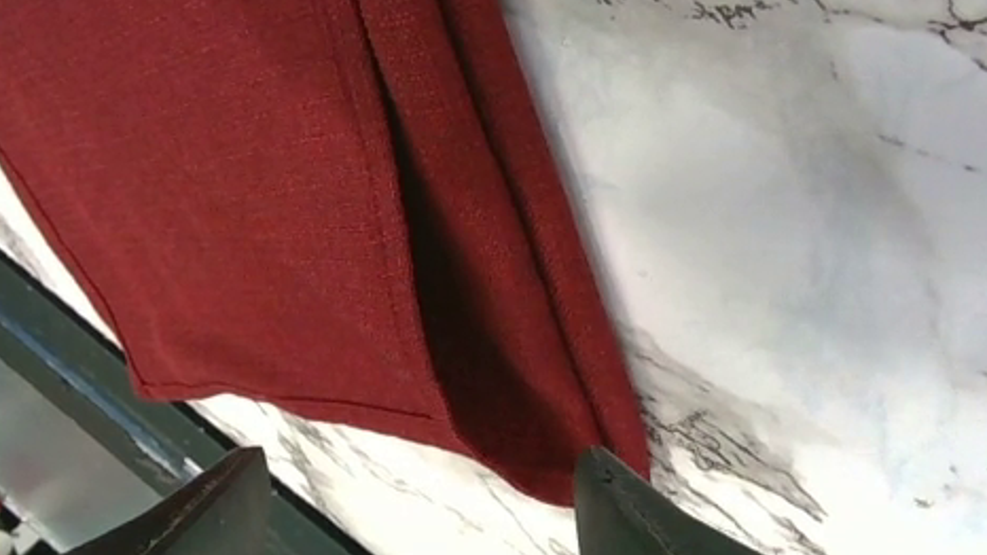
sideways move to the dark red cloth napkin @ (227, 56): left by 4.8 centimeters
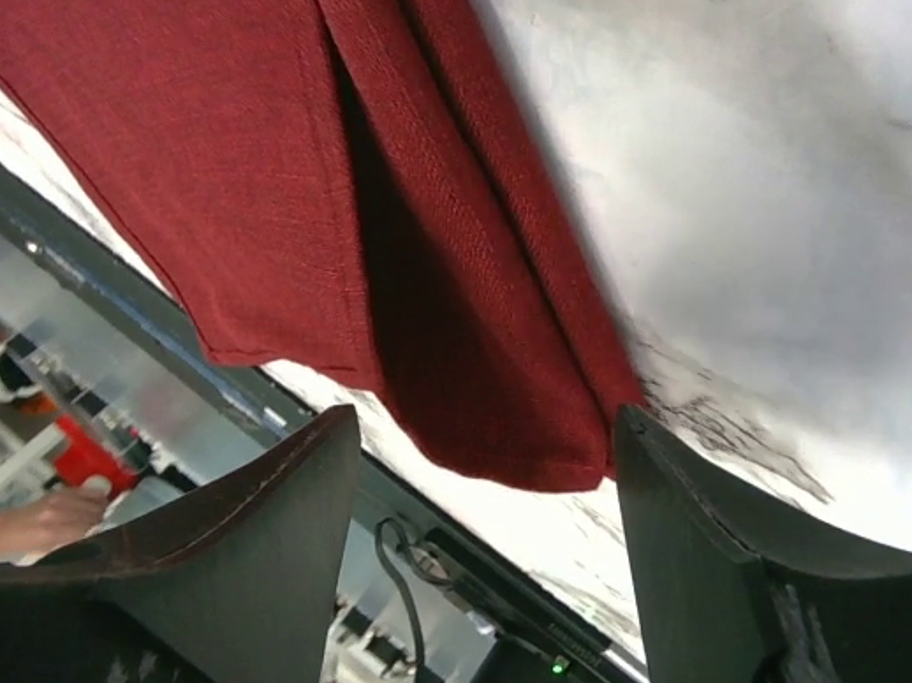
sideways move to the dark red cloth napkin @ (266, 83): left by 5.2 centimeters
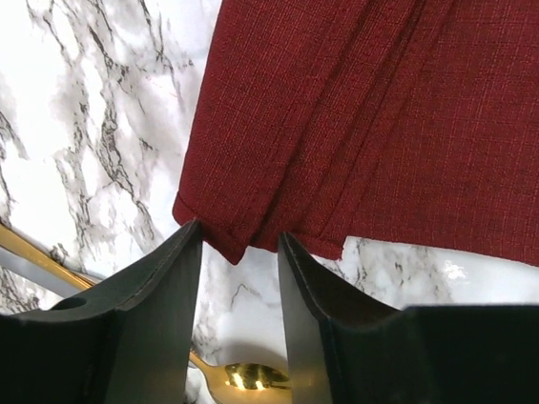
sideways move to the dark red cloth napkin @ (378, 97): right by 5.4 centimeters
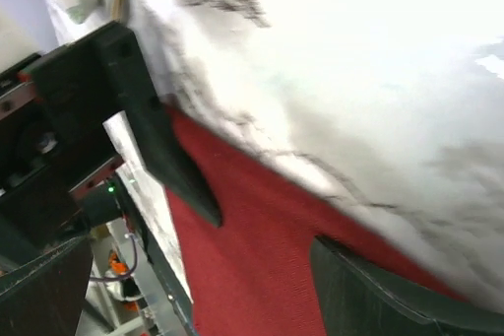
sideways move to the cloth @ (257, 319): right by 3.3 centimeters
